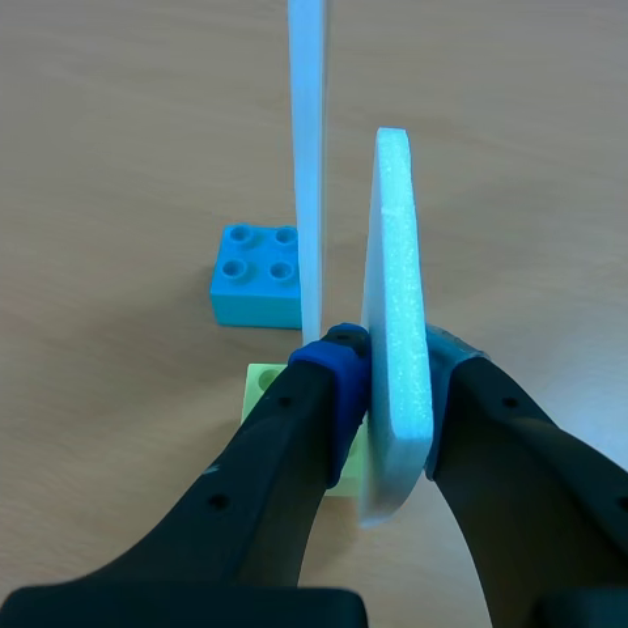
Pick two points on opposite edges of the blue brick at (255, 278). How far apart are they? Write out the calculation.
Actual size ≈ 3.5 cm
Endpoints: (255, 226), (255, 326)
Size in the image = 326 - 226 = 100 px
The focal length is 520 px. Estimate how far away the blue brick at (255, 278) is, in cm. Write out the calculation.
Distance = focal length * actual size / size in the image = 520 * 3.5 / 100 = 18.2 cm
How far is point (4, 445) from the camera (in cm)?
15.8
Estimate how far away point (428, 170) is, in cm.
23.2
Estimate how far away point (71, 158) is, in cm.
22.9
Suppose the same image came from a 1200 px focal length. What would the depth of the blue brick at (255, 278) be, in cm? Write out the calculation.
Distance = focal length * actual size / size in the image = 1200 * 3.5 / 100 = 42.0 cm
